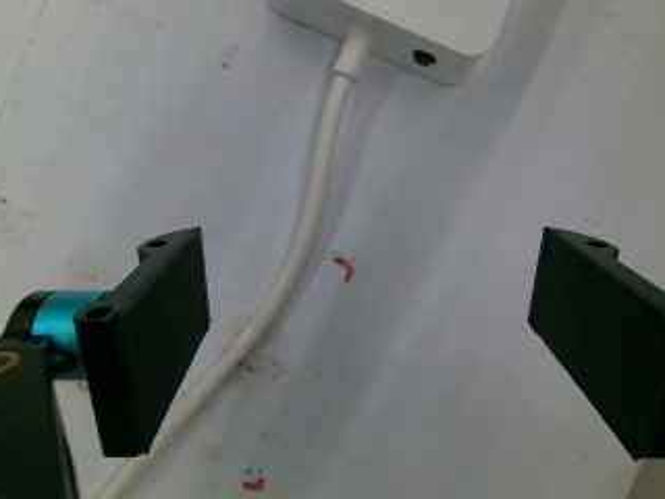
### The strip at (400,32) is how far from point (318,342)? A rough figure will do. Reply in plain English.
It comes to 12 centimeters.

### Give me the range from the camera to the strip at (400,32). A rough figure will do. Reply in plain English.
15 centimeters, roughly.

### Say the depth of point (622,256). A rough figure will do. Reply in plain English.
18 centimeters from the camera.

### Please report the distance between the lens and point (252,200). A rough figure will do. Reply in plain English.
Depth: 18 centimeters.

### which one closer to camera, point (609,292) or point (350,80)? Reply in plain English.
Pretty sure it's point (609,292).

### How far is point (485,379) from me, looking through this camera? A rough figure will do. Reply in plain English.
Maybe 18 centimeters.

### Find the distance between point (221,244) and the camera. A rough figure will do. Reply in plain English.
Depth: 18 centimeters.

